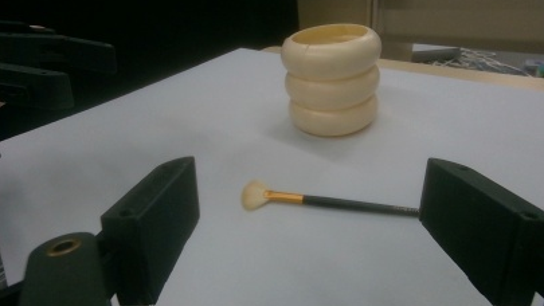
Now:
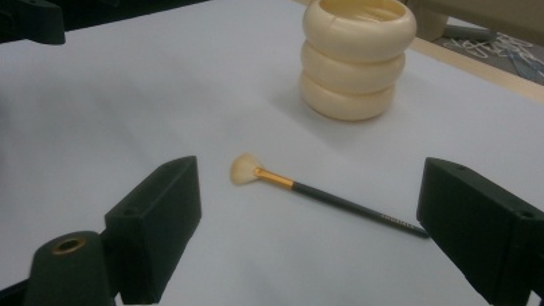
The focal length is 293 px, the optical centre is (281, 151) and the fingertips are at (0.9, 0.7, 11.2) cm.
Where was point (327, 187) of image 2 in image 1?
[336, 194]
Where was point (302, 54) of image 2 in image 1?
[287, 86]
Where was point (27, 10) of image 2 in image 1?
[39, 81]
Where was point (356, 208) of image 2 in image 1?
[367, 207]
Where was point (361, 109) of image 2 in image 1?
[351, 122]
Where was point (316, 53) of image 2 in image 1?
[298, 80]
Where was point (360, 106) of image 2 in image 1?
[349, 119]
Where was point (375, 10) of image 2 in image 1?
[341, 37]
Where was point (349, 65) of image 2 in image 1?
[330, 83]
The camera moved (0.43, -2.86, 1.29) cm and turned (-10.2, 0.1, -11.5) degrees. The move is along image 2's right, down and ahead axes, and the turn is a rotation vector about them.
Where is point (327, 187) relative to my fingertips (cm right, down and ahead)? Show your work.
Same point in image 1: (336, 194)
Lens distortion: small
Without the rotation = (336, 194) rotated by (10.2, -0.1, 11.5) degrees = (330, 152)
Disparity in y = 152 - 187 = -35 px
Pixels from centre = 152 - 151 = 1 px
Depth = (focal length * move down - pixels from centre * move ahead) / disparity = (293 * (-2.86) - 1 * 1.29) / (-35) = (-837.98 - 1.29) / (-35) = -839.27 / (-35) = 24.0 cm
Right of the camera = (x - centre x) * depth / focal length = (327 - 281) * 24.0 / 293 = 3.8 cm
Down from the camera = (y - centre y) * depth / focal length = (187 - 151) * 24.0 / 293 = 2.9 cm
Offset = (right, down, depth) - fingertips = (3.8, 2.9, 24.0) - (0.9, 0.7, 11.2) = (2.9, 2.2, 12.8) cm
Would the fingertips close on that exact spot? no
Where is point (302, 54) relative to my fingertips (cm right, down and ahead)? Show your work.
Same point in image 1: (287, 86)
Lens distortion: small
Without the rotation = (287, 86) rotated by (10.2, -0.1, 11.5) degrees = (306, 31)
Disparity in y = 31 - 54 = -23 px
Pixels from centre = 31 - 151 = -120 px
Depth = (focal length * move down - pixels from centre * move ahead) / disparity = (293 * (-2.86) - (-120) * 1.29) / (-23) = (-837.98 - (-154.8)) / (-23) = -683.18 / (-23) = 29.7 cm
Right of the camera = (x - centre x) * depth / focal length = (302 - 281) * 29.7 / 293 = 2.1 cm
Down from the camera = (y - centre y) * depth / focal length = (54 - 151) * 29.7 / 293 = -9.8 cm
Offset = (right, down, depth) - fingertips = (2.1, -9.8, 29.7) - (0.9, 0.7, 11.2) = (1.2, -10.5, 18.5) cm
Would the fingertips close on that exact spot? no
